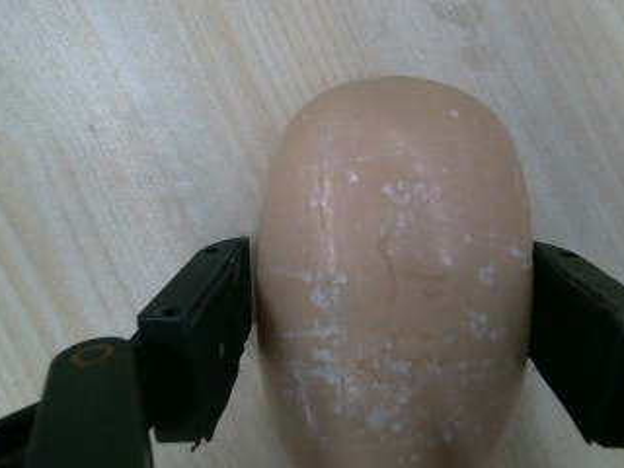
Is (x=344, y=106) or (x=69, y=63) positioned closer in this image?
(x=344, y=106)

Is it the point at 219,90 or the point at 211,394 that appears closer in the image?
the point at 211,394

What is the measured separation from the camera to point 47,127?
0.345 feet

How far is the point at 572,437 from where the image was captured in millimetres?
109

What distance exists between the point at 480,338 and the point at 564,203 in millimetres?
55

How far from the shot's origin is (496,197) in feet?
0.235

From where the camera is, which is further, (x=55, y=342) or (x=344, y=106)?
(x=55, y=342)

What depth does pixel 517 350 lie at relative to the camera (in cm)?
7.4

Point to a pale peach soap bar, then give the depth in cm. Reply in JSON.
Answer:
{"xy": [392, 242], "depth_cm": 6.9}

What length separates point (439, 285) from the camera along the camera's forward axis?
6.8 centimetres

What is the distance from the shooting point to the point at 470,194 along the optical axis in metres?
0.070

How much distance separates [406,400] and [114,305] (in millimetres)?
77

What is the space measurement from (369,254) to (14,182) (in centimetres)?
9.1

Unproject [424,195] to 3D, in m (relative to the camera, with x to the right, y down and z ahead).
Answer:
(0.019, -0.006, 0.069)

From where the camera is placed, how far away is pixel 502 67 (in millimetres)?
100

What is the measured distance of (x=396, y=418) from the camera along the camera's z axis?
0.227 ft

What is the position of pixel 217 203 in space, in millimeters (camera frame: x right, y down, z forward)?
(-23, -7, 106)

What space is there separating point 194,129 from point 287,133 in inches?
1.34
